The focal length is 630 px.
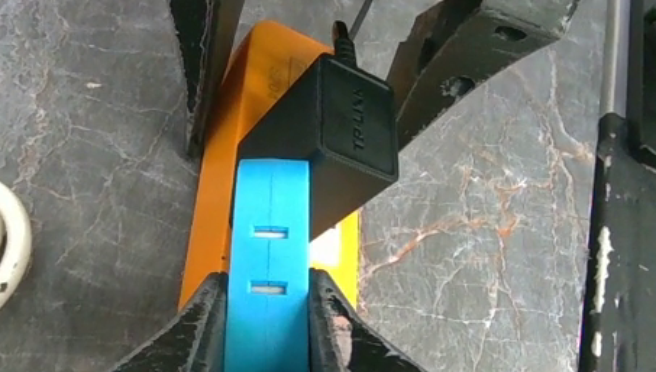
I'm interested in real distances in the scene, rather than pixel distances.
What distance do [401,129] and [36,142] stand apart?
0.434 ft

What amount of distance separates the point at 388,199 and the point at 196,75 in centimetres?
10.2

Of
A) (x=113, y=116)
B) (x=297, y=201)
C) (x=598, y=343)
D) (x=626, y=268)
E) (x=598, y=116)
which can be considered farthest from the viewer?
(x=598, y=116)

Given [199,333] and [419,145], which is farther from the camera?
[419,145]

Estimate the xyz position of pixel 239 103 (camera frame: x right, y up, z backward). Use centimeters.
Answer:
(-3.1, 2.8, -21.4)

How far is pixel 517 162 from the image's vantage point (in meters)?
0.305

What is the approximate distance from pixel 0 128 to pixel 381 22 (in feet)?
0.619

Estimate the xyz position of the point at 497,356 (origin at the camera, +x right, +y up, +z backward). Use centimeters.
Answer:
(6.5, -6.6, -24.6)

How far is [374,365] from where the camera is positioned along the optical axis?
90 mm

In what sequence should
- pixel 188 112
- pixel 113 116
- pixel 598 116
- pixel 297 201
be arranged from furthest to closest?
pixel 598 116 → pixel 113 116 → pixel 188 112 → pixel 297 201

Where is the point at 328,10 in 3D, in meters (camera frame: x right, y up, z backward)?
(-0.001, 0.086, -0.314)

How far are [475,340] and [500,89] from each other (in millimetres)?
140

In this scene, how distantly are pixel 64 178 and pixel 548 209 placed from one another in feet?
0.692

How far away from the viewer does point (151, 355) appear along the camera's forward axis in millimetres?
90

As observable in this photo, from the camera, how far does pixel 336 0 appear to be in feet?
1.048

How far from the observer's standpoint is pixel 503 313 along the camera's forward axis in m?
0.258

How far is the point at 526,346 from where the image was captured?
253 mm

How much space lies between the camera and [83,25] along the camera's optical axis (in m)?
0.257

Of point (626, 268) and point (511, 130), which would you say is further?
point (511, 130)

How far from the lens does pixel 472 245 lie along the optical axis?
27.0 cm

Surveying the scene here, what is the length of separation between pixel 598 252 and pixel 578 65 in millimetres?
119

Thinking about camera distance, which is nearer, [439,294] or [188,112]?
[188,112]

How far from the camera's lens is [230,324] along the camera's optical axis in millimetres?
105
